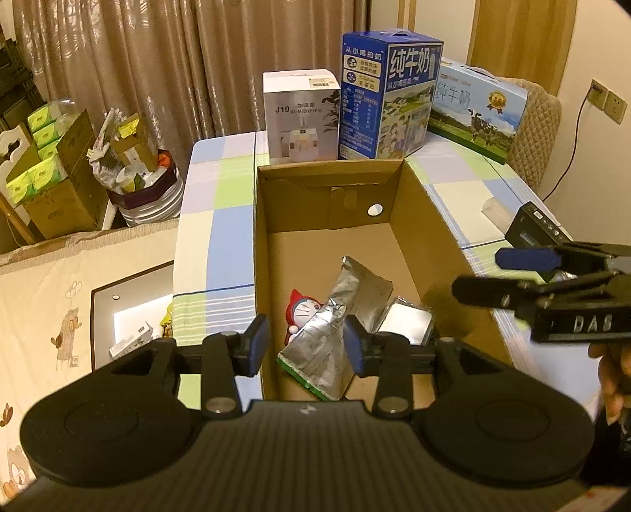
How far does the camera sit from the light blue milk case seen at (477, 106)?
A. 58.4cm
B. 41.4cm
A
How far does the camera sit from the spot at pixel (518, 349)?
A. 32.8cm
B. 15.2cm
A
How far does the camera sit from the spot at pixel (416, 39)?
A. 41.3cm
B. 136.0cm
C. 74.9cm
A
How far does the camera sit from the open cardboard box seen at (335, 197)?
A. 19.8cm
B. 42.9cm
B
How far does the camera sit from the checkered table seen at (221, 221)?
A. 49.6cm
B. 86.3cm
A
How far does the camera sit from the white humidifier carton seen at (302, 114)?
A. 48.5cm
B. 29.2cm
A
